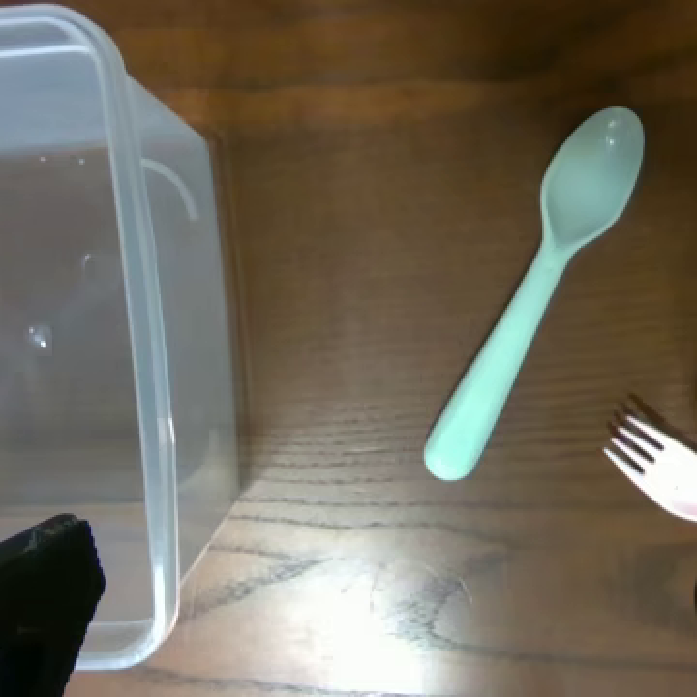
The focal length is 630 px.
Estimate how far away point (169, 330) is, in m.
0.242
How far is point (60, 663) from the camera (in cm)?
8.8
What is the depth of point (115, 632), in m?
0.181
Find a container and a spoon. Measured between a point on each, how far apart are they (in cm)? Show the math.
Container: pixel (4, 395), depth ≈ 28.2 cm
Spoon: pixel (595, 165), depth ≈ 24.0 cm
Gap across the image ≈ 26.9 cm
Depth gap = 28.2 - 24.0 = 4.2 cm
Total distance = √(gap across the image² + depth gap²) = √(26.9² + 4.2²) = 27.2 cm
